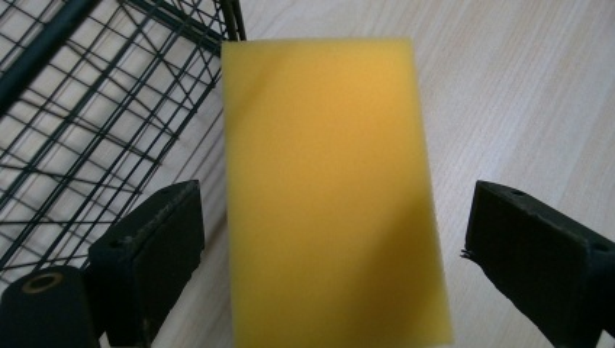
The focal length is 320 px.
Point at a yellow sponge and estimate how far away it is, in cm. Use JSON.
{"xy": [338, 286], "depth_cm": 9.7}
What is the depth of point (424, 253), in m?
0.101
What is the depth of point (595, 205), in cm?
14.4
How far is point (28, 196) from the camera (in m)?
0.122
